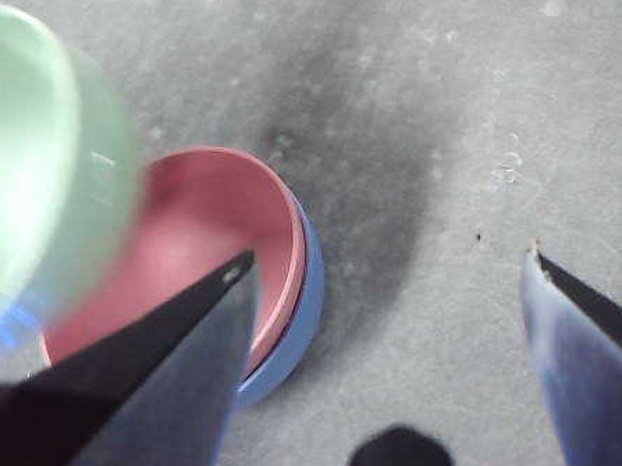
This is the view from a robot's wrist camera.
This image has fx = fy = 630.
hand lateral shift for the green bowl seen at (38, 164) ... left by 7.1 in
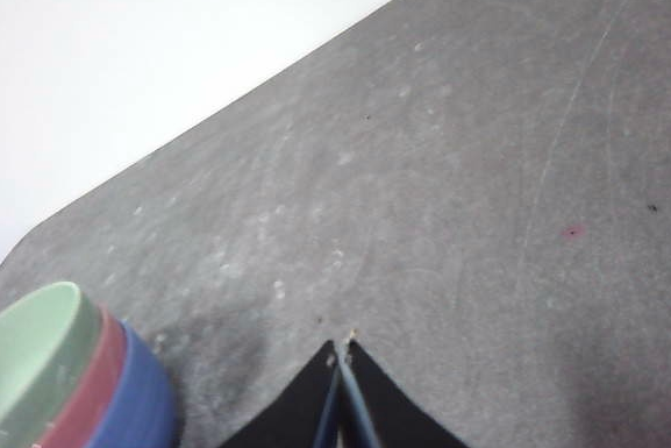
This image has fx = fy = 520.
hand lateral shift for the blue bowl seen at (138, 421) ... left by 4.1 in
